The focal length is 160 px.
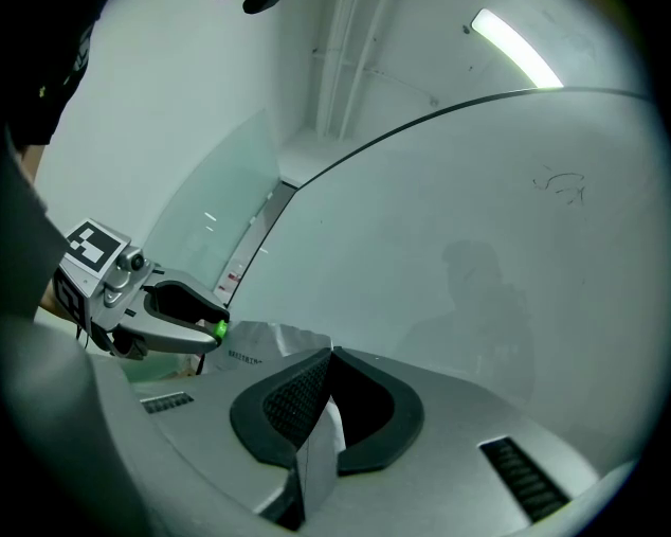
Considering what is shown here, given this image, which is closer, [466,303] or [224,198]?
[466,303]

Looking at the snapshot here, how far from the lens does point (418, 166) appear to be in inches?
6.88

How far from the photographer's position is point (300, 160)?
5.730 ft

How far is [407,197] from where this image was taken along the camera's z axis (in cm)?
16.2

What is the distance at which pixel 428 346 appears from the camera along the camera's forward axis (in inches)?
3.31

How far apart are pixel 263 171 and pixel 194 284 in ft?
5.18

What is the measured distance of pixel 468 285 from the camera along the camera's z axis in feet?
0.28

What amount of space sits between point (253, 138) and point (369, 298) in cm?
155.9

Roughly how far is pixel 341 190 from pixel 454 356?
0.32 m

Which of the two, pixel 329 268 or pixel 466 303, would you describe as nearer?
pixel 466 303

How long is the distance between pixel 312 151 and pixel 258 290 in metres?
2.17

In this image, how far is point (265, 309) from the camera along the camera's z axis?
0.27 meters

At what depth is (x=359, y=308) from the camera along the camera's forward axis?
135 mm

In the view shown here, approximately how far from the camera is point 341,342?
12.9 cm

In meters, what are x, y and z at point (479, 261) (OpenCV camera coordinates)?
(0.095, -0.005, 0.084)

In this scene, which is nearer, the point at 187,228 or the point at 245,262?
the point at 187,228

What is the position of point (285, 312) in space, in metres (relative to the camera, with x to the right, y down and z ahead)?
(-0.071, 0.063, 0.217)
